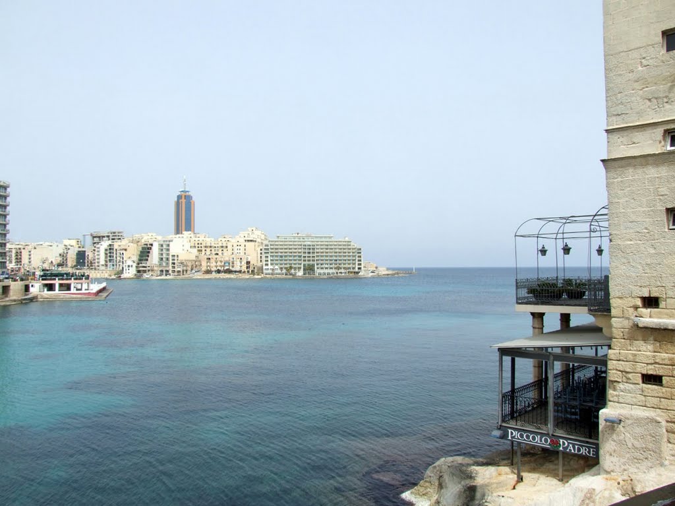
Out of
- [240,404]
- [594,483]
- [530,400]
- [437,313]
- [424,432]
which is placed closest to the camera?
[594,483]

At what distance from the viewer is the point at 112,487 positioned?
59.8 ft

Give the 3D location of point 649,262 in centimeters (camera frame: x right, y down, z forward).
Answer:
(724, 23, 1294)

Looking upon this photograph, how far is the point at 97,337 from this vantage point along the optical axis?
55.0 meters

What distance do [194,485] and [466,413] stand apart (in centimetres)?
1320

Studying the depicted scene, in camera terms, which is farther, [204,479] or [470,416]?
[470,416]

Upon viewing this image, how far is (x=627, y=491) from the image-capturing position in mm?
11891

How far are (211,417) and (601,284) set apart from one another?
18.1m

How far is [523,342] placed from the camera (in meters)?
15.1

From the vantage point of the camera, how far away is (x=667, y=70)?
12.8 meters

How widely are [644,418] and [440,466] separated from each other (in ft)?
23.3

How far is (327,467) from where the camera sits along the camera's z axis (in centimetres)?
1989

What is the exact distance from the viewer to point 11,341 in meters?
51.2

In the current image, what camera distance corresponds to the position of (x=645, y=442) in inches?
494

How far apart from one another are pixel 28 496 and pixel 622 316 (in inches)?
715

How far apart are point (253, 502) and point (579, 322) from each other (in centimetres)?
5821

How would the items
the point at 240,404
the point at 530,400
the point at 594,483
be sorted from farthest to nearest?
the point at 240,404 → the point at 530,400 → the point at 594,483

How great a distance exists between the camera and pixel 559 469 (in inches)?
580

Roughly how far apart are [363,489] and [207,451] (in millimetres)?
6784

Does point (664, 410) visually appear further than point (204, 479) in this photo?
No

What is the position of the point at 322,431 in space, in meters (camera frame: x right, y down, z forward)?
(-0.64, 7.64, 23.92)

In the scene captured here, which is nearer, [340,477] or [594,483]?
[594,483]

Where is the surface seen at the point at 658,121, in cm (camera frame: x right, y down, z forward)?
(737, -301, 1279)
